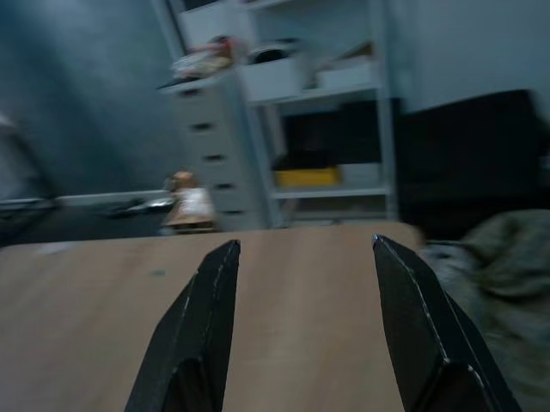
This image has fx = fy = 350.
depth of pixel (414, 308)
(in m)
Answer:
Roughly 0.079 metres
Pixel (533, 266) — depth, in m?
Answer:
Roughly 0.622 metres
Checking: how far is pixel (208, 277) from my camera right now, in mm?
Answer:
Roughly 84 millimetres
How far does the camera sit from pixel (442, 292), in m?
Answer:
Roughly 0.079 metres
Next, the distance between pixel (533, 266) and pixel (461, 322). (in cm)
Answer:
Roughly 69.0 centimetres
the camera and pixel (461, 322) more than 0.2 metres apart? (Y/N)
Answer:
N
